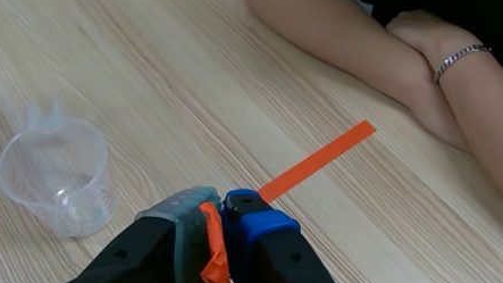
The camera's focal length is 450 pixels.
[INFO] the measuring cup @ column 51, row 172 width (real): 109 mm
[INFO] camera-to-strip @ column 362, row 130 distance: 516 mm
[INFO] the measuring cup @ column 51, row 172 depth estimate: 460 mm
